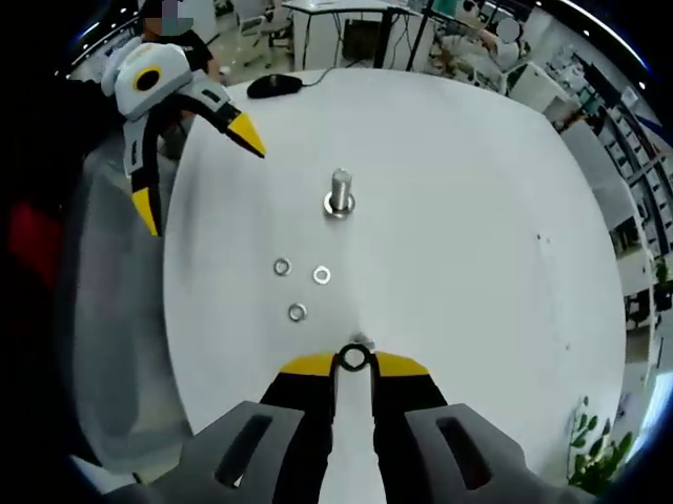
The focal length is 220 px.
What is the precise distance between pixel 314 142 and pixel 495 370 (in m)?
0.41

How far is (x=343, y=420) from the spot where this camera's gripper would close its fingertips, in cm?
13.1

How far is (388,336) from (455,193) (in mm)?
219

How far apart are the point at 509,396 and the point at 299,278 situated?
33.1 centimetres

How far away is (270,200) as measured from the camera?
0.859 ft

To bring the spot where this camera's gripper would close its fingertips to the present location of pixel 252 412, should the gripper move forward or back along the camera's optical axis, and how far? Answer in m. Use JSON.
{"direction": "back", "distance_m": 0.074}

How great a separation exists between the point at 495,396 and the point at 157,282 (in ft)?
1.58

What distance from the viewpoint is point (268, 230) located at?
24.9 centimetres

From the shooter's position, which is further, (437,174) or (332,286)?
(437,174)

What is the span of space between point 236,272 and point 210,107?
7.06 inches

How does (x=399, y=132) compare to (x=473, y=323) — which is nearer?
(x=473, y=323)

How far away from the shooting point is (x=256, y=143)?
170 mm

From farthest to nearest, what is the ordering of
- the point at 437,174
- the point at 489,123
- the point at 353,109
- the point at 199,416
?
the point at 489,123
the point at 353,109
the point at 437,174
the point at 199,416

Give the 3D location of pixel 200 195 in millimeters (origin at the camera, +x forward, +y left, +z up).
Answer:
(259, 203, 86)

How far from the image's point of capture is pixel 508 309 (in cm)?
23.9

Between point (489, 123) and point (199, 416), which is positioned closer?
point (199, 416)

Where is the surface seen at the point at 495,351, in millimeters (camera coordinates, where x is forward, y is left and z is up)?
(221, -196, -123)

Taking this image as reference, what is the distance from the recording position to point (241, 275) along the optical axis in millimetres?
232

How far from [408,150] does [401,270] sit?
0.619 ft

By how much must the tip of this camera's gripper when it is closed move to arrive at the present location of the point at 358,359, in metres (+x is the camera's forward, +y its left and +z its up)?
(0.086, -0.010, -0.044)

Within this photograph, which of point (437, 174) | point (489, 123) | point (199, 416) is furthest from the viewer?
point (489, 123)

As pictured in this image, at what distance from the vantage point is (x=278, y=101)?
0.33 metres

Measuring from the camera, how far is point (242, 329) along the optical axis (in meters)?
0.21

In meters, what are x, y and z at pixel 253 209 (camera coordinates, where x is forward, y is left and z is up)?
(0.257, 0.112, 0.058)

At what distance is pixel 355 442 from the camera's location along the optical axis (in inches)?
7.19

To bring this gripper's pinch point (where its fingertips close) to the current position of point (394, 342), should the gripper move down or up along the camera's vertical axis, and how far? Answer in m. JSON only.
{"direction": "down", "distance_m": 0.030}

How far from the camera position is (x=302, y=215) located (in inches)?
10.14
